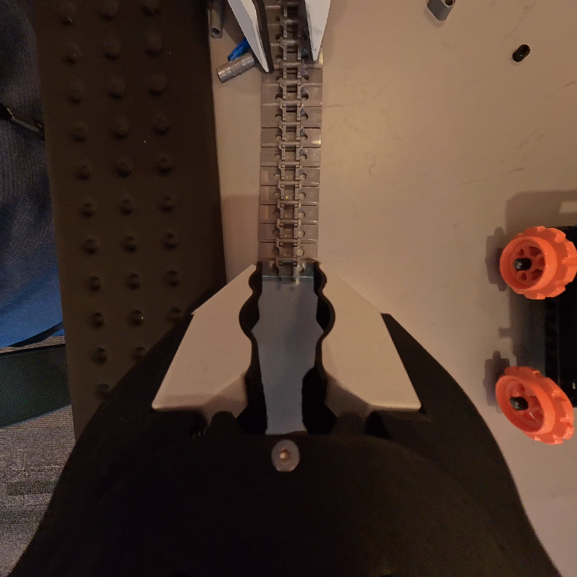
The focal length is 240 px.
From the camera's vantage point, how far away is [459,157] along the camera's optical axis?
156 mm

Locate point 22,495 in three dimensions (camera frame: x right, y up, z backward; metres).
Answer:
(-1.074, -0.836, -0.979)

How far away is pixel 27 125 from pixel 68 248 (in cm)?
10.8

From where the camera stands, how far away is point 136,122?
0.138 meters

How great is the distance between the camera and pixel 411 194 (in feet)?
0.517

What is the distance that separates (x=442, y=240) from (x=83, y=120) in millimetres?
228

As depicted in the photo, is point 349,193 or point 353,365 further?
point 349,193

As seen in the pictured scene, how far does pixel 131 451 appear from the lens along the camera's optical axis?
53mm

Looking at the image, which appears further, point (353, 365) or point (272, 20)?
point (272, 20)

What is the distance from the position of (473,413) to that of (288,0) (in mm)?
232

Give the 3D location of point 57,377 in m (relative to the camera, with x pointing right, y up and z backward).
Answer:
(-0.295, -0.113, -0.309)

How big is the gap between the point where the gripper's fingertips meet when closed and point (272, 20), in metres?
0.155

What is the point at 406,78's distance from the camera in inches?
6.09

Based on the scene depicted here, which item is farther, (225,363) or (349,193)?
(349,193)

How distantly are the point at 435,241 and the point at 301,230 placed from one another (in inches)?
3.46

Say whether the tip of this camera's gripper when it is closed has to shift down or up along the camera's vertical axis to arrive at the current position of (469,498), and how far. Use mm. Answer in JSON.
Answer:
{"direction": "down", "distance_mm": 53}

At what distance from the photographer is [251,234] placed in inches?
6.30

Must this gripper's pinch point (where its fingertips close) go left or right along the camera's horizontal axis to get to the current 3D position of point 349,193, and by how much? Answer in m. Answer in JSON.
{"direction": "right", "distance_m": 0.039}

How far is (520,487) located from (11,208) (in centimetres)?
39.9

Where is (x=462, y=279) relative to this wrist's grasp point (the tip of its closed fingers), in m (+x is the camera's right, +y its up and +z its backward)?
(0.114, -0.009, -0.006)

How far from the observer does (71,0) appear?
136 millimetres

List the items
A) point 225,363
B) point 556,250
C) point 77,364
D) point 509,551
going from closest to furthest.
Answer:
point 509,551 < point 225,363 < point 556,250 < point 77,364

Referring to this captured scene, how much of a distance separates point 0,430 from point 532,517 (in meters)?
1.586

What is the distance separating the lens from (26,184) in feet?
0.572

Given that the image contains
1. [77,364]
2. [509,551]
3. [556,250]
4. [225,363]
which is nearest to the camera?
[509,551]

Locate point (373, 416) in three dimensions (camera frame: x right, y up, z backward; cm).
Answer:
(2.2, -3.3, -6.3)

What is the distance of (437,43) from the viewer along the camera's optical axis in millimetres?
154
